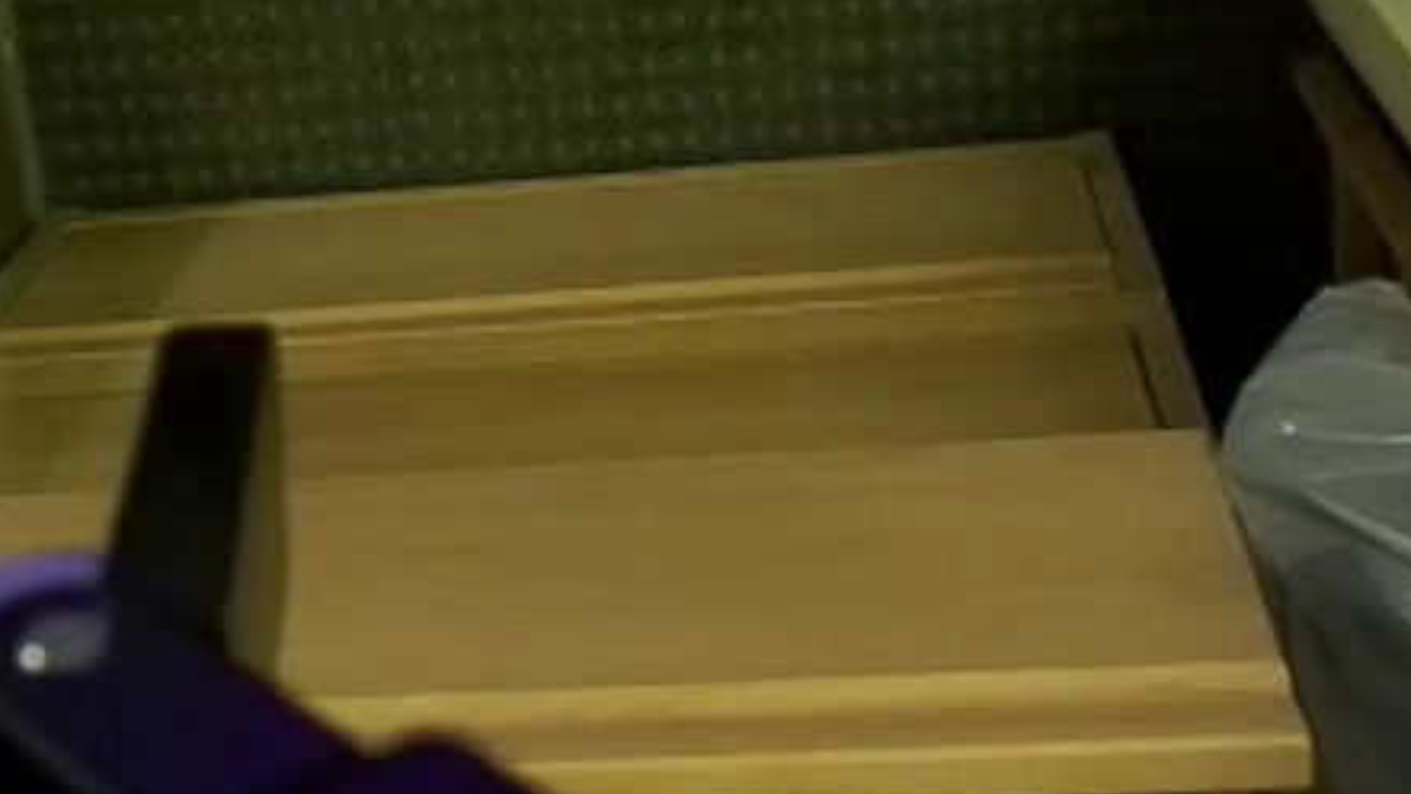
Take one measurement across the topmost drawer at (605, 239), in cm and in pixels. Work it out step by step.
True span ≈ 60.2 cm
Edge pixels: (35, 274), (1099, 209)
Span in the image = √((1099 − 35)² + (274 − 209)²) = 1066 px
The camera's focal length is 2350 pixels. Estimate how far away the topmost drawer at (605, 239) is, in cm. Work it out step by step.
Depth = focal length × true span ÷ span in the image = 2350 × 60.2 ÷ 1066 = 132.7 cm
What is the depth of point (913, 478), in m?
0.84
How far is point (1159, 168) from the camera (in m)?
1.36
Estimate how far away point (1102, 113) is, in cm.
135.1
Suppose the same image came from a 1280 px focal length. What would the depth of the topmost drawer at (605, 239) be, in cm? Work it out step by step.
Depth = focal length × true span ÷ span in the image = 1280 × 60.2 ÷ 1066 = 72.3 cm
